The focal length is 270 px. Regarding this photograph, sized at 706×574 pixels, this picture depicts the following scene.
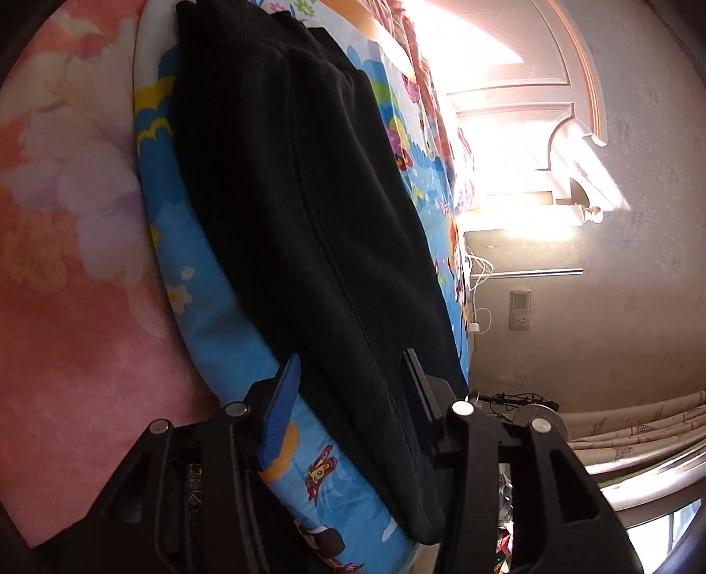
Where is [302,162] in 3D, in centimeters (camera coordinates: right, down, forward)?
(-2.7, -7.1, 13.7)

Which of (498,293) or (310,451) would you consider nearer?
(310,451)

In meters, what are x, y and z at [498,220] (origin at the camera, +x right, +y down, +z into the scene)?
(0.538, -0.257, 0.876)

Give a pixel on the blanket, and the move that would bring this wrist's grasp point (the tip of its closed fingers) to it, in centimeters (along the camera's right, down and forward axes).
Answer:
(212, 309), offset (-6.8, -2.6, -1.1)

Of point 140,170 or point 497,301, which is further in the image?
point 497,301

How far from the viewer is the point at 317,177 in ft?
0.48

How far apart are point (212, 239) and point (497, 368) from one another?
1288 millimetres

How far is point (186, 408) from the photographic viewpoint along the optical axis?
110 millimetres

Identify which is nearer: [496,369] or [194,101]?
[194,101]

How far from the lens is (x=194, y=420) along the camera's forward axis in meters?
0.11

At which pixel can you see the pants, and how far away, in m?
[309,212], 0.144 m

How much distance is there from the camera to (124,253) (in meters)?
0.09

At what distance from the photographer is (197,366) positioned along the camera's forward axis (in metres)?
0.12

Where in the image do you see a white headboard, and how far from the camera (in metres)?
(529, 88), 0.602 metres

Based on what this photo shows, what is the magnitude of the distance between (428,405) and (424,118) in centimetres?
62.4

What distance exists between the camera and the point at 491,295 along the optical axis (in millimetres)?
1011

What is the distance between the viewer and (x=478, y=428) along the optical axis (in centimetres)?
6.2

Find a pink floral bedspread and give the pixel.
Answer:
[66,220]

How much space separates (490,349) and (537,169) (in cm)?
77.8

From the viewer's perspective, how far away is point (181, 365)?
0.11 metres

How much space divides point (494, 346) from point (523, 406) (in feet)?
1.01
